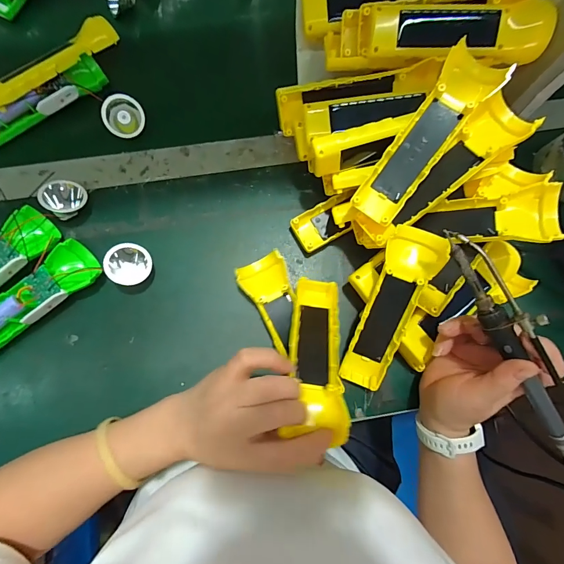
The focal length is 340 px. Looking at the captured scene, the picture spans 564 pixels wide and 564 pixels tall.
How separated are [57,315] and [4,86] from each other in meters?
0.26

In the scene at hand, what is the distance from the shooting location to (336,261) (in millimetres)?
390

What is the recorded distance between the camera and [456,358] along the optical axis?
32.7 cm

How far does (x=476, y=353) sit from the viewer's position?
0.31 m

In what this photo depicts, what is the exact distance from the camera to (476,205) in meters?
0.32

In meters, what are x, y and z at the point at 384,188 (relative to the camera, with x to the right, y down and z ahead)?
(0.099, -0.089, 0.328)

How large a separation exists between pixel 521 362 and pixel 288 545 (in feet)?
0.67

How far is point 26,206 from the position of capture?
360 millimetres

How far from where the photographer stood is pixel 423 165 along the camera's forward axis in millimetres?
314

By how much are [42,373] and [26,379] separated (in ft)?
0.05

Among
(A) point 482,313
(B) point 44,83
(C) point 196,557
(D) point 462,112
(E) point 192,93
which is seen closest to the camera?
(C) point 196,557

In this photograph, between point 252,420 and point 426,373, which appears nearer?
point 252,420

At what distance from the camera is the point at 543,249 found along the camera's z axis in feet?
1.29

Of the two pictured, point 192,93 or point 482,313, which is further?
point 192,93

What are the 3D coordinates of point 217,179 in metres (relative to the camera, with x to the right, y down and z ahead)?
(-0.075, -0.120, 0.401)

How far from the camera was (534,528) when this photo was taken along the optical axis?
2.518 feet

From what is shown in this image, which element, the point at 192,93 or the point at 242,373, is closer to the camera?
the point at 242,373

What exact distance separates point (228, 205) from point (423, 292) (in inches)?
9.22

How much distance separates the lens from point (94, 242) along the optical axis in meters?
0.39

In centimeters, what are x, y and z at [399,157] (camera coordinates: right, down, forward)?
(11.0, -11.7, 32.1)

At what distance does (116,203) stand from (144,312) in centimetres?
13.1

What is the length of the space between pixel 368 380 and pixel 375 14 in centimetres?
34.8

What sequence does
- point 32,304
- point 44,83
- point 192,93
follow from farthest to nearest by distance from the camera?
point 192,93, point 44,83, point 32,304
